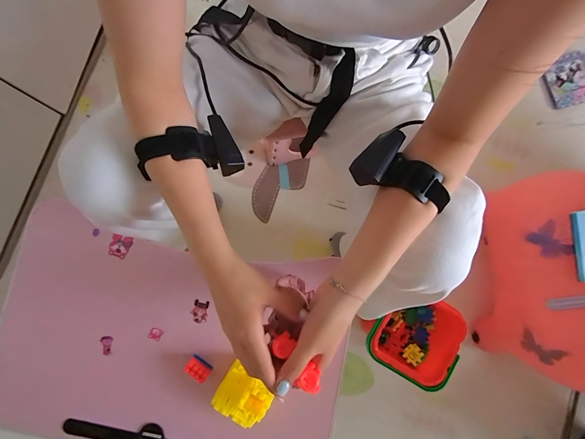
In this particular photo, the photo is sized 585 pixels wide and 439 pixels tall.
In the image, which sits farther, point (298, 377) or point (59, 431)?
point (59, 431)

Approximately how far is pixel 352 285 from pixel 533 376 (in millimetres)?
823

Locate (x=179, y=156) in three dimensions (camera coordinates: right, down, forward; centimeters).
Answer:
(-11.9, -6.6, 29.3)

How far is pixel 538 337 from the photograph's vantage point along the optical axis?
0.578 meters

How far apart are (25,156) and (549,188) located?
46.42 inches

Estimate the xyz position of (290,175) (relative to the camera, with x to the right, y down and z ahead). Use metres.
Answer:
(-0.007, -0.122, 0.773)

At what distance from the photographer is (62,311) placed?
47.4 cm

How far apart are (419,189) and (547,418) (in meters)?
0.895

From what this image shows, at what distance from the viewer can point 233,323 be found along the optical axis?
0.915 feet

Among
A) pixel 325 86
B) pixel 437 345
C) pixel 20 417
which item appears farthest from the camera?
pixel 437 345

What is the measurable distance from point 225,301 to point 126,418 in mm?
374

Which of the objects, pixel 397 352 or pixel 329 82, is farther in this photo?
pixel 397 352

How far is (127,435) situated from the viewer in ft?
1.554

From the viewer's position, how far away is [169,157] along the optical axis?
0.289 meters

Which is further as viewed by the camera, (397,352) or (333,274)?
(397,352)

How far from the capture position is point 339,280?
11.40 inches

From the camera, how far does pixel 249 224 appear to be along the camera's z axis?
0.765 m

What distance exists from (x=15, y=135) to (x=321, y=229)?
742 millimetres

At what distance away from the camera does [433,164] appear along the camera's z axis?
0.978ft

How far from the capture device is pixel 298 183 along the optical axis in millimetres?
776

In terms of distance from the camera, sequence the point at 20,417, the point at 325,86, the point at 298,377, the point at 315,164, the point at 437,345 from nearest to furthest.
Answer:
the point at 298,377
the point at 325,86
the point at 20,417
the point at 437,345
the point at 315,164

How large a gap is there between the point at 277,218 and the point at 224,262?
1.576ft

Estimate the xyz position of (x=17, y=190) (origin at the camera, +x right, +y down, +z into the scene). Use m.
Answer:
(-0.646, -0.069, 0.654)
